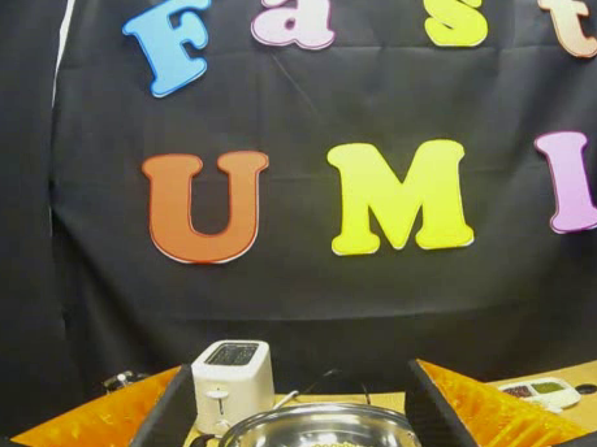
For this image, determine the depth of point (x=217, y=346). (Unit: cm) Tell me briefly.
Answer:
The range from the camera to point (x=217, y=346) is 77.7 cm.
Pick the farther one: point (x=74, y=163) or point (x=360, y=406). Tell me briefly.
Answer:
Of point (x=74, y=163) and point (x=360, y=406), the one farther from the camera is point (x=74, y=163).
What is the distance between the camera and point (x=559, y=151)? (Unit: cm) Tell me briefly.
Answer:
In this image, the depth of point (x=559, y=151) is roughly 90.5 cm.
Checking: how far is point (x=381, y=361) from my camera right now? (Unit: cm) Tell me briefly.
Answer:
Relative to the camera, point (x=381, y=361) sits at a depth of 93.0 cm.
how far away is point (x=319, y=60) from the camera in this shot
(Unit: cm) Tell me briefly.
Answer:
The distance between the lens and point (x=319, y=60) is 99.1 cm.
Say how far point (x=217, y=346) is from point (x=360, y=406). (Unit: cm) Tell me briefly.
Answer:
The vector from point (x=217, y=346) to point (x=360, y=406) has a length of 34.4 cm.
